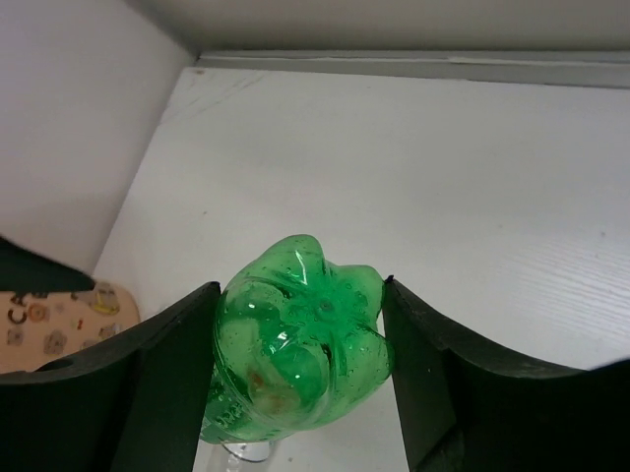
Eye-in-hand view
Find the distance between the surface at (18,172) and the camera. About 62.4 cm.
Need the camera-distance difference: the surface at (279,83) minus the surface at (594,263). About 27.0 cm.
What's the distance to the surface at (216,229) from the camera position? About 59.8 cm.
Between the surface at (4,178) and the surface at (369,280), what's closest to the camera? The surface at (369,280).
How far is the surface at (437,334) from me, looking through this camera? About 9.0 cm.
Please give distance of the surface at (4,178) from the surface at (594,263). About 80.2 cm.
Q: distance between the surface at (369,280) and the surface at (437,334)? About 6.1 cm.
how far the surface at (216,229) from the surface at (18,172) About 34.4 cm.
